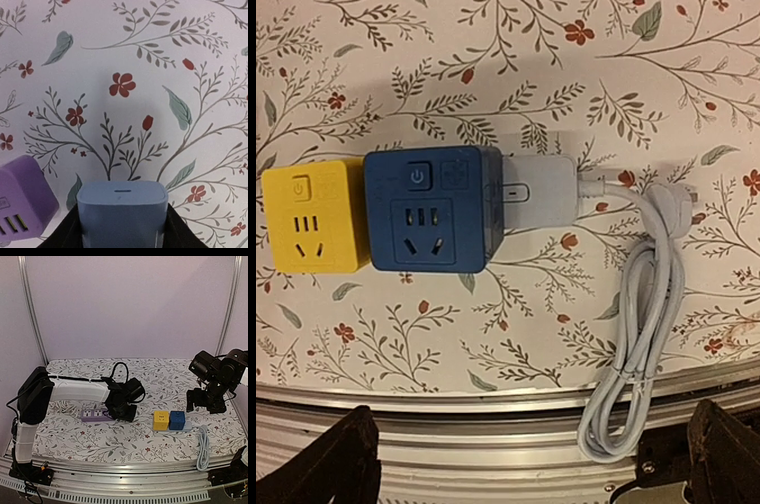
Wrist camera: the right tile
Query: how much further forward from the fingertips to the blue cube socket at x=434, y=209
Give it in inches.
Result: approximately 3.9 inches
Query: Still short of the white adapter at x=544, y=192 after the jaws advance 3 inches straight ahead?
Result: yes
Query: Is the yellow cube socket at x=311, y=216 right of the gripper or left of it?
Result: left
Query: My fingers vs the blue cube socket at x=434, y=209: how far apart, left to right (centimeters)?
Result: 4.4 centimeters left
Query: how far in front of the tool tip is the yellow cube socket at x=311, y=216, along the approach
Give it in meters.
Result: approximately 0.103 meters
